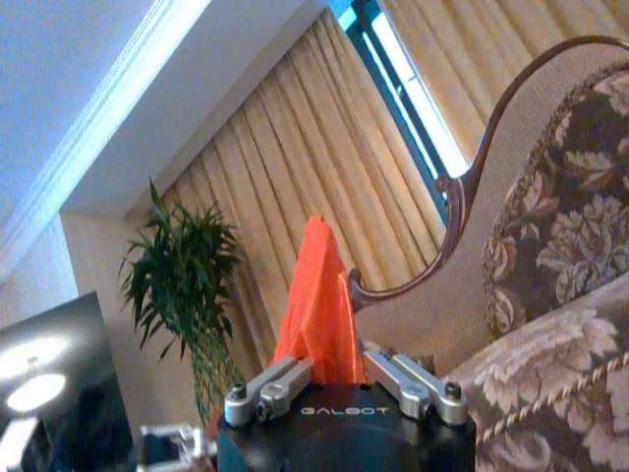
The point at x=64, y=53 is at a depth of 6.3 feet.
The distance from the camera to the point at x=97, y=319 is 7.0 feet.
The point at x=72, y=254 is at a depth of 7.9 feet.
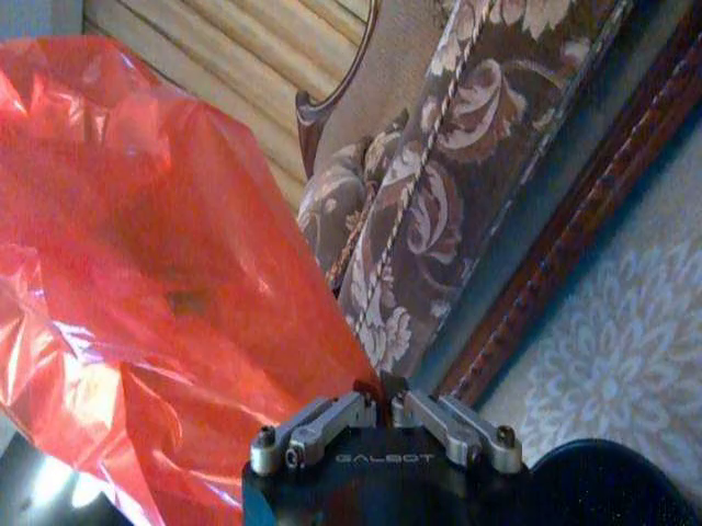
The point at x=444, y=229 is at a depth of 2.2 feet.
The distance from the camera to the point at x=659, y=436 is 1.7 feet.
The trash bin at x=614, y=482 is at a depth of 1.1 feet.
